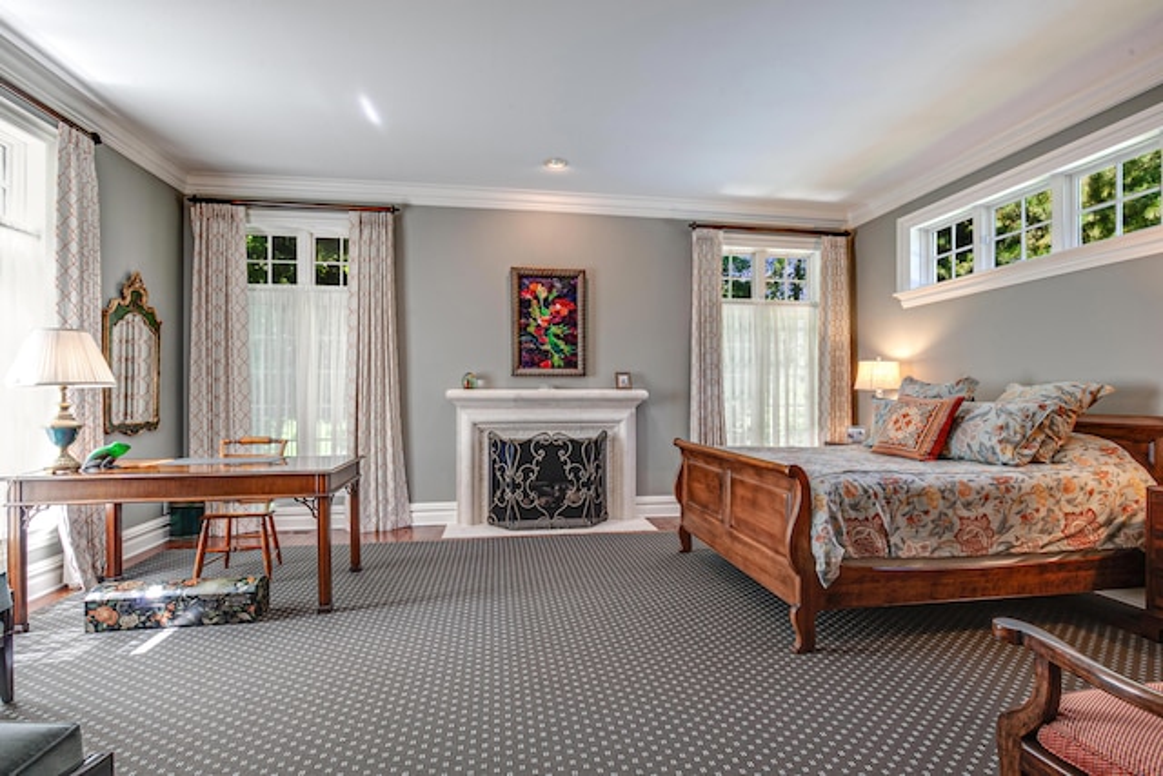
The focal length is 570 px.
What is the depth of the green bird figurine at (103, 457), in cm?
283.8
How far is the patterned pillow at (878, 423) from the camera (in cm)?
391.5
